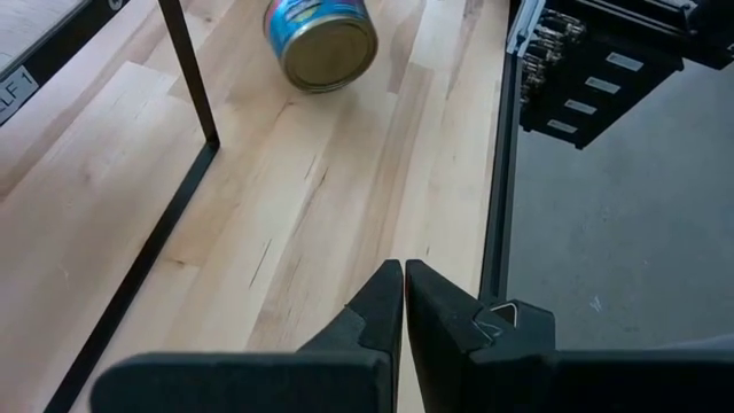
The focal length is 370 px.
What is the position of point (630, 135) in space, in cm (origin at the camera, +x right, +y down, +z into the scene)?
(112.7, -32.1, 159.3)

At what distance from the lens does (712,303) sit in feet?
4.224

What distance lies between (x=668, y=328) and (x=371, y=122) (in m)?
1.407

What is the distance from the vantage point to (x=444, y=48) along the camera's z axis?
376 mm

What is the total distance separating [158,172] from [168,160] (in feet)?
0.038

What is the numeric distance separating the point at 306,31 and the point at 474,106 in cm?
16.9

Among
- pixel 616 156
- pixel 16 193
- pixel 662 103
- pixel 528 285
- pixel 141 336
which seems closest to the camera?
pixel 141 336

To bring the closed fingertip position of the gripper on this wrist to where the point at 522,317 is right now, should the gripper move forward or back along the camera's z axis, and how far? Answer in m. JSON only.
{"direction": "forward", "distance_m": 0.093}

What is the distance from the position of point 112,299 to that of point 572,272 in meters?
1.328

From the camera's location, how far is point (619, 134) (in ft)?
5.184

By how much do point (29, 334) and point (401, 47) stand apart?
14.02 inches

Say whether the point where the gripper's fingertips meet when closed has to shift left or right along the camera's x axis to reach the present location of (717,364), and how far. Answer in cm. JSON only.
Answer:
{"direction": "right", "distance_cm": 2.2}

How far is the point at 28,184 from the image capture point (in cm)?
23.9

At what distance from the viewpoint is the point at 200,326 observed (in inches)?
8.66

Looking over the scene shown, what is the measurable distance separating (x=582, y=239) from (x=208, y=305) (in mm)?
1375

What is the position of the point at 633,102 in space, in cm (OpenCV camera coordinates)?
(36.1, -14.7, 50.3)

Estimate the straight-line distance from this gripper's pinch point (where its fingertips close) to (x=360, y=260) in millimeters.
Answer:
149

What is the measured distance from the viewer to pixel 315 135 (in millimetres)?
297

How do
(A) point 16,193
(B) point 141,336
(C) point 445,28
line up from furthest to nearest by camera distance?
(C) point 445,28 → (A) point 16,193 → (B) point 141,336

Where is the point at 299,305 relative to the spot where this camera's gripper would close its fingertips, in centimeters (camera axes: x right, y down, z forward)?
(-5.5, 4.2, 12.7)

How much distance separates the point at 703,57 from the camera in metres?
0.446

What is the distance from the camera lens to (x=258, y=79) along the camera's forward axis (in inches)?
12.31

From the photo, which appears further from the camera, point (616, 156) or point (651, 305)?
point (616, 156)

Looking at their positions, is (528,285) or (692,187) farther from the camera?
(692,187)

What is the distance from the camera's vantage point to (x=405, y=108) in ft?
1.077

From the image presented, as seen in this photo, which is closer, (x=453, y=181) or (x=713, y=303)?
(x=453, y=181)

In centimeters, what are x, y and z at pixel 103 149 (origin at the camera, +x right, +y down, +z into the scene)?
(-18.7, -4.2, 25.9)
